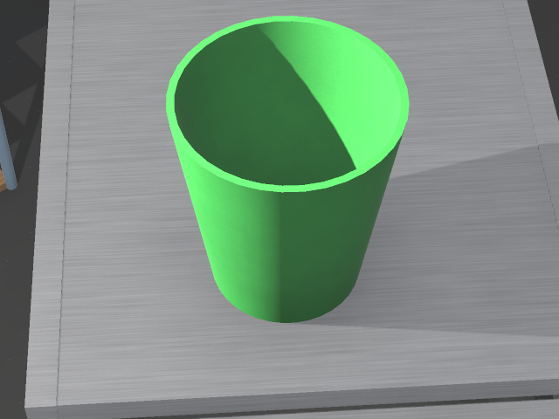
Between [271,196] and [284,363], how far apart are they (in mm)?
97

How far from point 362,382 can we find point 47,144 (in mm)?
188

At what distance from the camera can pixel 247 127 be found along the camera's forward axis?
1.854 feet

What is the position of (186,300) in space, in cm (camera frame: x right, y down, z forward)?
(-3.9, 3.8, 57.2)

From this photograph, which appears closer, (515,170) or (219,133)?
(219,133)

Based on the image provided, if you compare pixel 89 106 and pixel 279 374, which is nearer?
pixel 279 374

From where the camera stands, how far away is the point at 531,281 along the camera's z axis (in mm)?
579

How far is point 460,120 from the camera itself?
63.7 centimetres

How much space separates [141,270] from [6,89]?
2.179m

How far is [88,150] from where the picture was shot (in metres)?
0.625

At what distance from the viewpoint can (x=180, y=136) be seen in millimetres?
496

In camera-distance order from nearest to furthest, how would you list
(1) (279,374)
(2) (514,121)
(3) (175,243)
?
1. (1) (279,374)
2. (3) (175,243)
3. (2) (514,121)

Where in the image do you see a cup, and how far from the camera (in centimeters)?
(286, 133), 57.3 centimeters

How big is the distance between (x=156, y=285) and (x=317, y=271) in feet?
0.264

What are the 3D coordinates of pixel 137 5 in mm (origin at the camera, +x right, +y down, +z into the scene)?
(-71, -102, 686)

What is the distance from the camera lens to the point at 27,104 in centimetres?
266.7

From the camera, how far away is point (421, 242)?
0.592 m

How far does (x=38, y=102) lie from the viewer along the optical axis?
2670 millimetres
